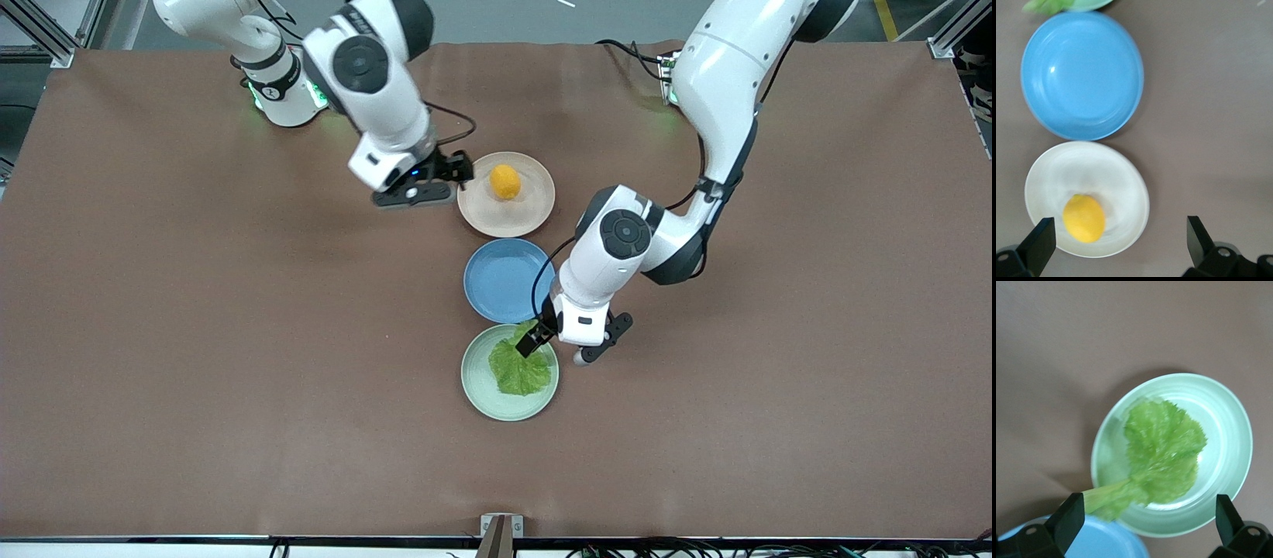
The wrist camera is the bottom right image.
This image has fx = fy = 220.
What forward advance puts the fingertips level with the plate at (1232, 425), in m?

approx. 0.12 m

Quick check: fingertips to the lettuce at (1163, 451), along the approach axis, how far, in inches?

approx. 3 in

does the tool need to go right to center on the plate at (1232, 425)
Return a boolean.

true

